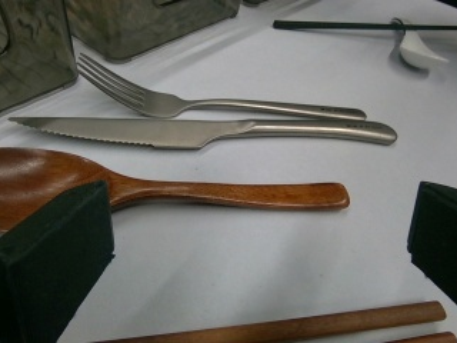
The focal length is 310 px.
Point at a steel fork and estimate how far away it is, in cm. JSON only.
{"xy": [160, 105], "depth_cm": 18.9}
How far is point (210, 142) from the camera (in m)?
0.178
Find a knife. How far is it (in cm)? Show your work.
Location: (169, 133)
Edge pixels: (47, 132), (396, 135)
Span in pixels = √((396 - 47)² + (135 - 132)²) = 349 px
True span ≈ 21.2 cm
Distance = focal length × true span / span in pixels = 310 × 21.2 / 349 = 18.8 cm
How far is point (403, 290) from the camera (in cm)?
14.0
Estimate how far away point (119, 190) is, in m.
0.134
